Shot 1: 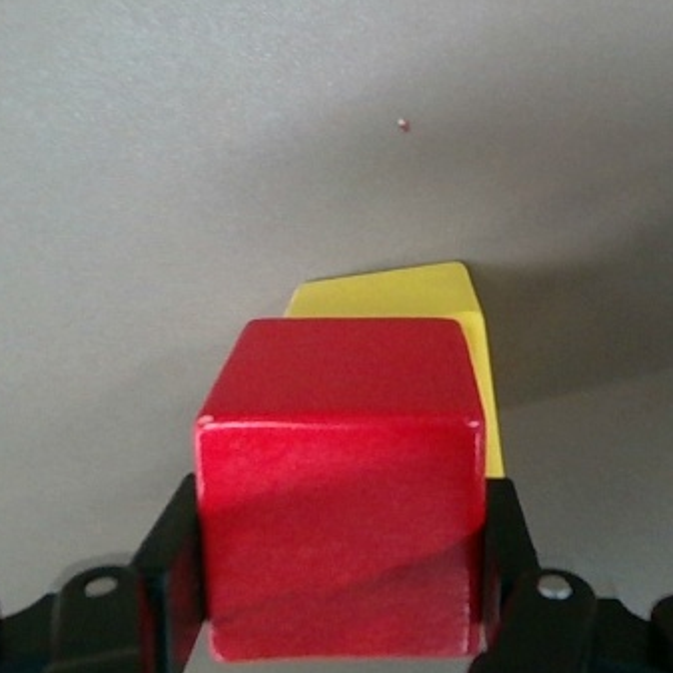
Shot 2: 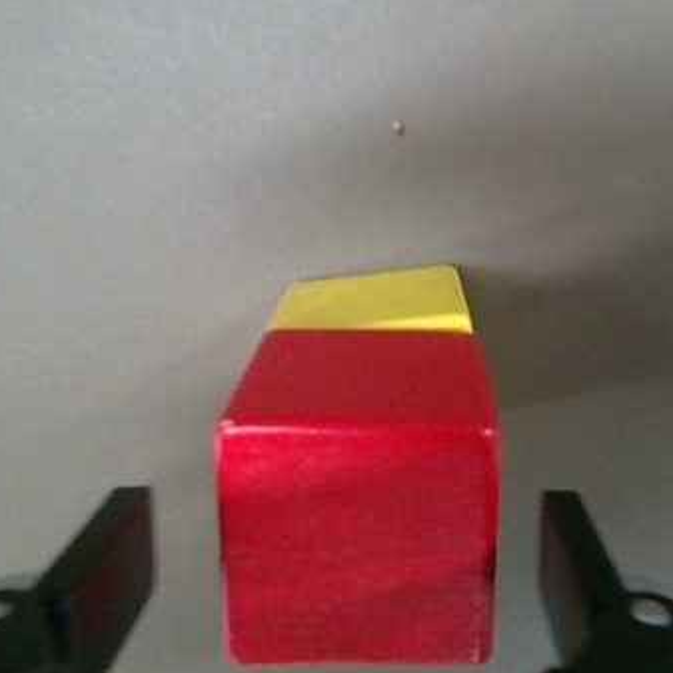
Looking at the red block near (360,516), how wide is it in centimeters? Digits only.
4.8
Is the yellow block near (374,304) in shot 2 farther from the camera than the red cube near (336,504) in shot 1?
yep
